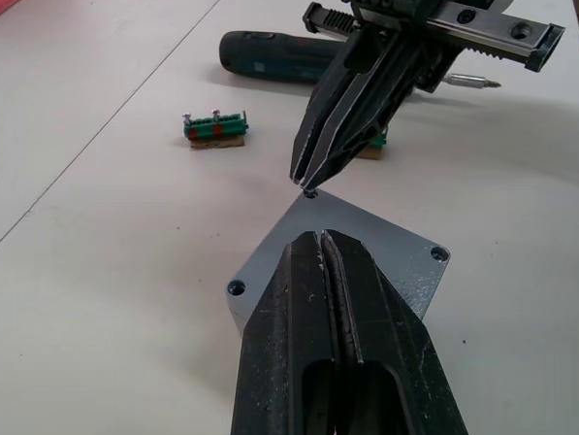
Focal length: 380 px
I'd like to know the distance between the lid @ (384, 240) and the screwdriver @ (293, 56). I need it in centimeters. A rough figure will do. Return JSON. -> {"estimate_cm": 21}
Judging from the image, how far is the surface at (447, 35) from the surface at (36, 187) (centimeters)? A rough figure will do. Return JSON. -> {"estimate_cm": 29}
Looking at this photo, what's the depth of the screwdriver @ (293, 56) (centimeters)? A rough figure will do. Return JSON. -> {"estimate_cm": 31}
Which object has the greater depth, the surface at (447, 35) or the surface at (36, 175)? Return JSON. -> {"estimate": "surface at (36, 175)"}
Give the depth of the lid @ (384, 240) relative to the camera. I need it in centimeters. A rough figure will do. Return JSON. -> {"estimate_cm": 16}
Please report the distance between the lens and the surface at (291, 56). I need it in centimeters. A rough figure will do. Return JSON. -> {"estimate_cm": 31}
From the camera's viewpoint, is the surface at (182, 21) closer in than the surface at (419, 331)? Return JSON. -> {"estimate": false}
